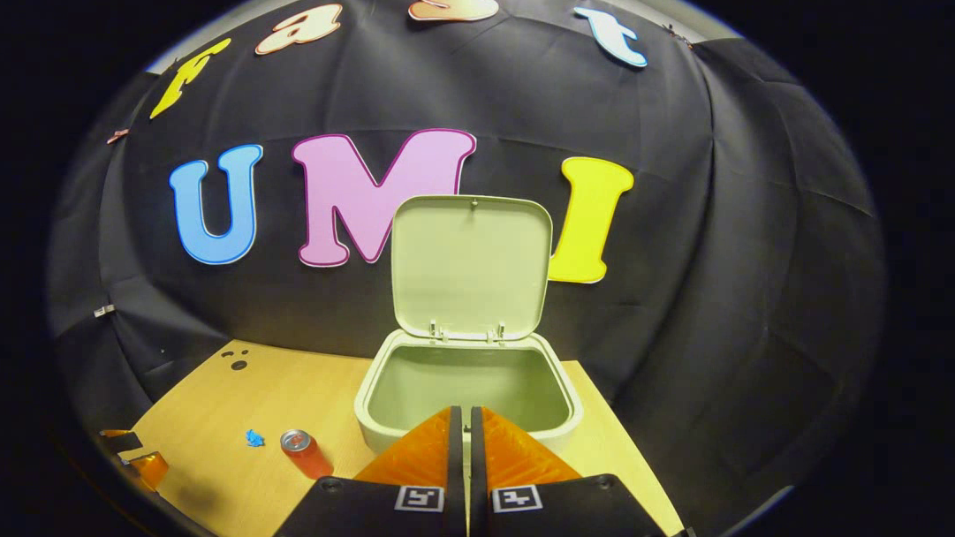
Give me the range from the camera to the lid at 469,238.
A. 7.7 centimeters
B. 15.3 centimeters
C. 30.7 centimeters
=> C
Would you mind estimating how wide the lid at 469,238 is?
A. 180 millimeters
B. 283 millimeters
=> A
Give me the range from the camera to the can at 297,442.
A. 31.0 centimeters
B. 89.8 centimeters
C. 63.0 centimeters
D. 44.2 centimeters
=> A
